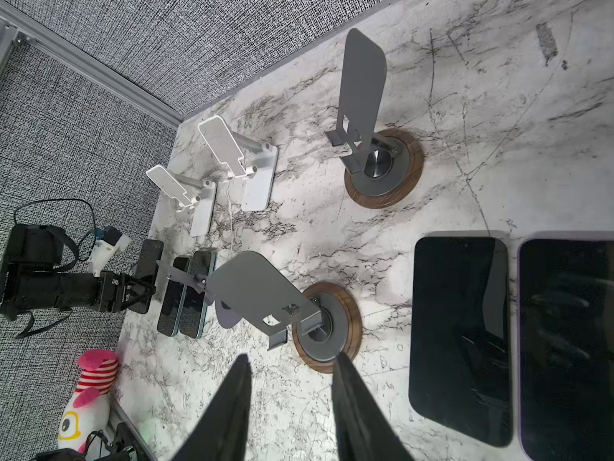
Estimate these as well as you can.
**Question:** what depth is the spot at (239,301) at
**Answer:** 0.247 m

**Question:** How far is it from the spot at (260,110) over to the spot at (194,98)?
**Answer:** 0.320 m

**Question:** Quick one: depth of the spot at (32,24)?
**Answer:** 0.557 m

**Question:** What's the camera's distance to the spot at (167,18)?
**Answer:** 0.506 m

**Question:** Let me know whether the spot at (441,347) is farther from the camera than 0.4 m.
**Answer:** no

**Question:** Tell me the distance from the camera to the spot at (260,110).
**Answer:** 0.535 m

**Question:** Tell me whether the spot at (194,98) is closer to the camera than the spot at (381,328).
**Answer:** no

